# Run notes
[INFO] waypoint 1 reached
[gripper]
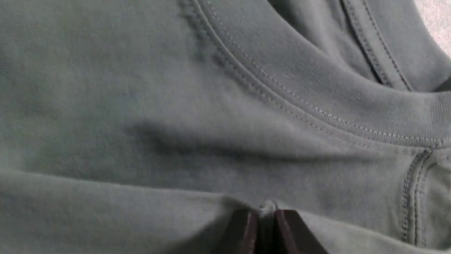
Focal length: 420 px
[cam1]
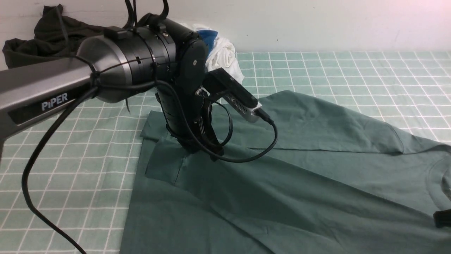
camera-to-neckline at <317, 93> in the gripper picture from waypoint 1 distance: 15.5 cm
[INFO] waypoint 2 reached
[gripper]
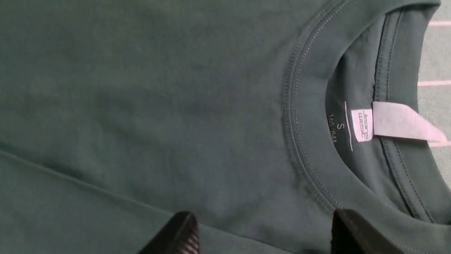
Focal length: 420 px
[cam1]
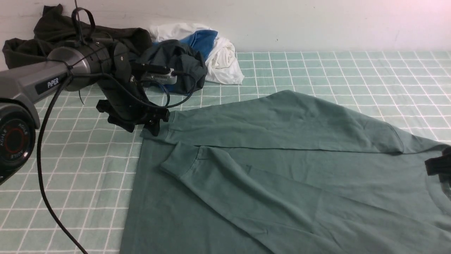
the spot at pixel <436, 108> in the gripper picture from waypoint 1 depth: 16.2 cm
